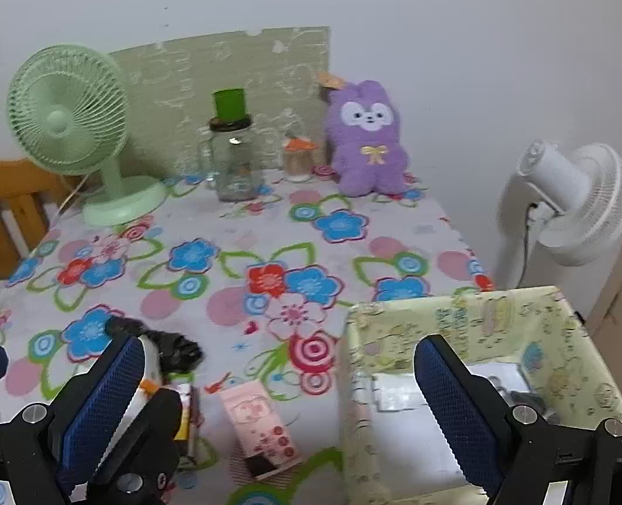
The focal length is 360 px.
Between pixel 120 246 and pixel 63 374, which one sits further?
pixel 120 246

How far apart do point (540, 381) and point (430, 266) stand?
220 mm

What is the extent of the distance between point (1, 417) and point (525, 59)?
106.7 centimetres

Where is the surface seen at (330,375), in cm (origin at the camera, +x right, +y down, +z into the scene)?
(1.9, 11.5, 32.6)

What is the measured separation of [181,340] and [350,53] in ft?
1.88

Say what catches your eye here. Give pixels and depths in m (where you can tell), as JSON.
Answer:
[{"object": "white floor fan", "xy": [570, 195], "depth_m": 0.600}, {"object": "yellow cartoon-print fabric bin", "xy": [405, 494]}]

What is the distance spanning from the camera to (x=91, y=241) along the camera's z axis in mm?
516

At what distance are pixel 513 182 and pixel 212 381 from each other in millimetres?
816

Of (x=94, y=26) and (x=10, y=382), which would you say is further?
(x=94, y=26)

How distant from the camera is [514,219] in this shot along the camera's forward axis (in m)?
0.85

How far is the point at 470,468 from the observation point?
0.235ft

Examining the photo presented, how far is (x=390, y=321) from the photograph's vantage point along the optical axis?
26.7 centimetres

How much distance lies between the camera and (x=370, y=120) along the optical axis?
585 millimetres

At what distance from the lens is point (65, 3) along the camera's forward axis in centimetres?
45.7

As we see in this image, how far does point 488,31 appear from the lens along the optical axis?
580 mm

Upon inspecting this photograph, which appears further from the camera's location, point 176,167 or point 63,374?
point 176,167

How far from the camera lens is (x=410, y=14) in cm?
56.1

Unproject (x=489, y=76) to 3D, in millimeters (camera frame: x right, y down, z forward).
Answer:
(389, -367, 638)
